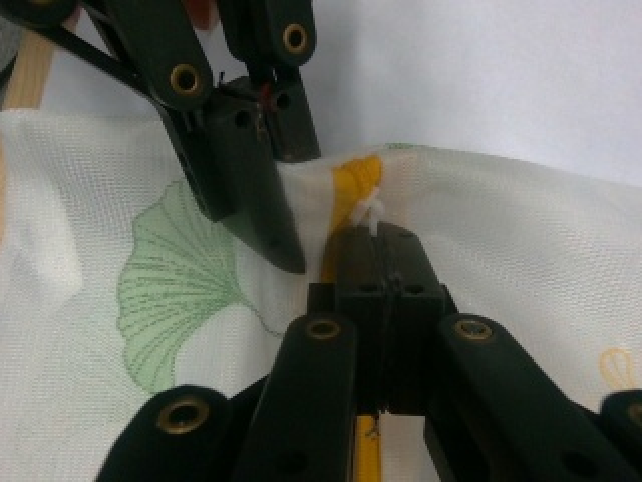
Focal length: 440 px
the spot at pixel (388,374) to the spot at pixel (554,75) straight line (inches): 5.9
farthest of the spot at pixel (101,119) and the spot at pixel (554,75): spot at pixel (554,75)
camera depth of the spot at pixel (129,300) (inches): 4.7
more remote of the spot at pixel (7,125) and the spot at pixel (317,322): spot at pixel (7,125)
